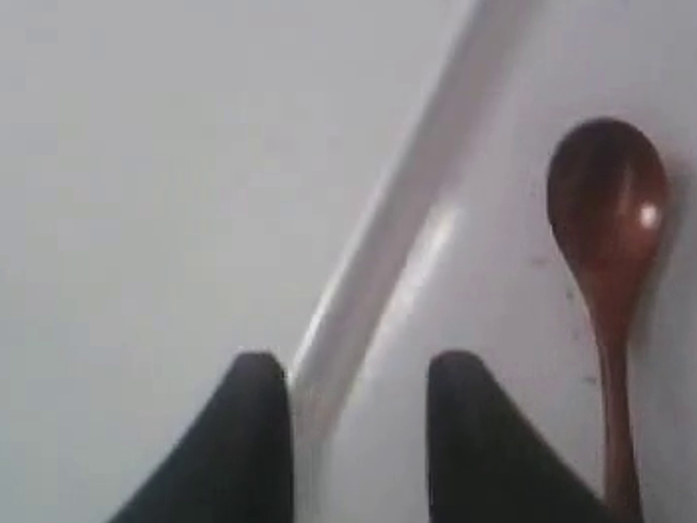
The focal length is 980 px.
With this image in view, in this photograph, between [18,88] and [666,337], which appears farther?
[18,88]

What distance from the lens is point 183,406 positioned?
0.388 metres

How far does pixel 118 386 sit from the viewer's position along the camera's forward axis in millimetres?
398

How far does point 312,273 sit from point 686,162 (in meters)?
0.146

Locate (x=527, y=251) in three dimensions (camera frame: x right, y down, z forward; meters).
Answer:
(0.066, -0.004, 0.365)

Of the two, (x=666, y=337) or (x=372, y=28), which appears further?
(x=372, y=28)

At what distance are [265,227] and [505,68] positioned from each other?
4.56 inches

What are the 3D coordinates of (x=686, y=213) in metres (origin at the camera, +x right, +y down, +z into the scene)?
(0.121, -0.017, 0.352)

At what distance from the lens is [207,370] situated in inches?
15.32

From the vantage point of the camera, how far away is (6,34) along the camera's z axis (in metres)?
0.464

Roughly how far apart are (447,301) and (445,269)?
1.2 cm

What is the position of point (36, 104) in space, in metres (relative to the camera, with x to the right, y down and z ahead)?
(-0.144, -0.072, 0.448)

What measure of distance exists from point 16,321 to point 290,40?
0.168 m

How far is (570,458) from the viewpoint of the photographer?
0.341 meters

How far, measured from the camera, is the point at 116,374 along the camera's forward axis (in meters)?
0.400

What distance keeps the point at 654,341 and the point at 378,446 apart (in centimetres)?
10.5

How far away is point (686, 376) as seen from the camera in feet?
1.110

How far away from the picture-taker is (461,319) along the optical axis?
366mm

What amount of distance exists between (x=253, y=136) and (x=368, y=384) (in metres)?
0.118

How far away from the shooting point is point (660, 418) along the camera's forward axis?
33.8 centimetres
